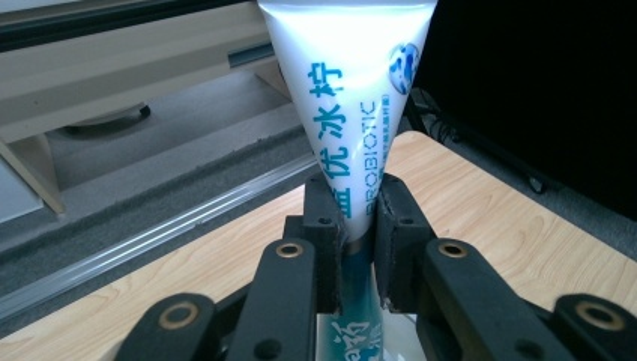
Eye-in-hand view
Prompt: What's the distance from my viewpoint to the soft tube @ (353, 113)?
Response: 0.077 metres

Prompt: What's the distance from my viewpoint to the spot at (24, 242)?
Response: 1.138 metres

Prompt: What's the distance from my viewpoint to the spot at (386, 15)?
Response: 0.071 metres

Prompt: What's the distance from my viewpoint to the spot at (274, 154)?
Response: 1.489 metres

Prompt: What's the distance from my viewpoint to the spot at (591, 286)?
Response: 0.360 metres

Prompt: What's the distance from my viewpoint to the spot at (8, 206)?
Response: 1.139 metres

